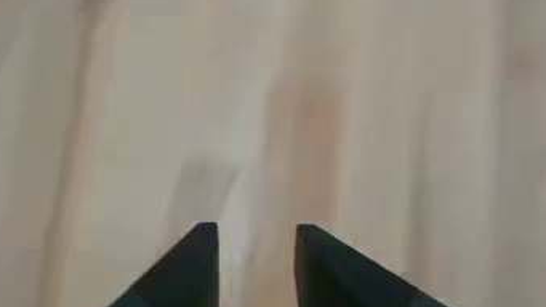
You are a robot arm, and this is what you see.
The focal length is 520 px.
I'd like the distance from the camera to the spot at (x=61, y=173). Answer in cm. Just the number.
25.0
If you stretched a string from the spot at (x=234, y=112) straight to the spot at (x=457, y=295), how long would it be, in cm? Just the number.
15.5
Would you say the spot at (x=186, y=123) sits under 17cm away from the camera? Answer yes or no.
No
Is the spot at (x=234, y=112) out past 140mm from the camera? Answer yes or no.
Yes
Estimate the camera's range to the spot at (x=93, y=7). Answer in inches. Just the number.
10.7
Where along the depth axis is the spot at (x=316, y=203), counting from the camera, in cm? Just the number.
28.2
